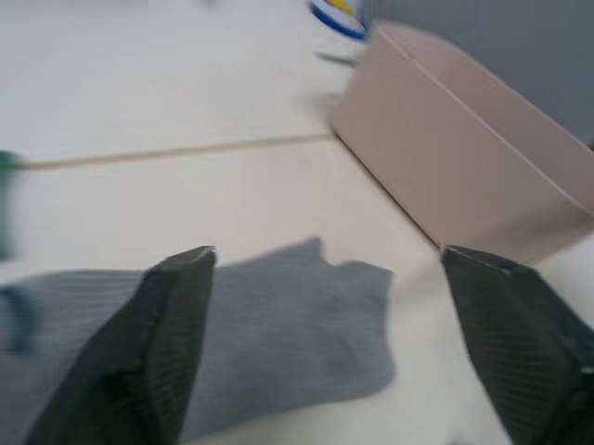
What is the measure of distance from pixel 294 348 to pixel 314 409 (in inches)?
1.18

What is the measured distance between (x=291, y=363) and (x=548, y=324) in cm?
13.9

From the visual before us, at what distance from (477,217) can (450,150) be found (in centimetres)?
5.3

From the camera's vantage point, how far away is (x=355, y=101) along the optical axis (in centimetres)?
32.8

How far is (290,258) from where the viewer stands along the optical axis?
0.756 feet

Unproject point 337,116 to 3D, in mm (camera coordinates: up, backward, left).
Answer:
(96, -347, -37)

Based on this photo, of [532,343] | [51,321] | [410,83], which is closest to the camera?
[532,343]

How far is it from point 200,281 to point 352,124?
0.277 meters

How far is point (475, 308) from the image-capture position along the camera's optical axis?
0.274 ft

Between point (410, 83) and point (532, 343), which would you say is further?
point (410, 83)

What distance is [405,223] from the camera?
0.319 metres

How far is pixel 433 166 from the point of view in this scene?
0.282 metres

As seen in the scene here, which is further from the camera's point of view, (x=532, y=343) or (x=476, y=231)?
(x=476, y=231)

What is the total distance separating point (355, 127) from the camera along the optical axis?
33.4 centimetres

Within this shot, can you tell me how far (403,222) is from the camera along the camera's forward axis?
31.9 cm

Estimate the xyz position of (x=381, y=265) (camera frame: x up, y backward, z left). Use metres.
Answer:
(-0.035, -0.268, -0.061)

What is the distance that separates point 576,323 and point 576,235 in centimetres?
22.3

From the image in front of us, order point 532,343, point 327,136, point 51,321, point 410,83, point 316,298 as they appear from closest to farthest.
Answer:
point 532,343 → point 51,321 → point 316,298 → point 410,83 → point 327,136

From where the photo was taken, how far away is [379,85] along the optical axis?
0.998 feet

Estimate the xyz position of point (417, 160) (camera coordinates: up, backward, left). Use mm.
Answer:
(46, -292, -95)

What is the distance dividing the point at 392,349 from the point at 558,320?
0.167 m

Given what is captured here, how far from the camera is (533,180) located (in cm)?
23.3

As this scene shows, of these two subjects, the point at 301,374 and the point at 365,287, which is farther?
the point at 365,287
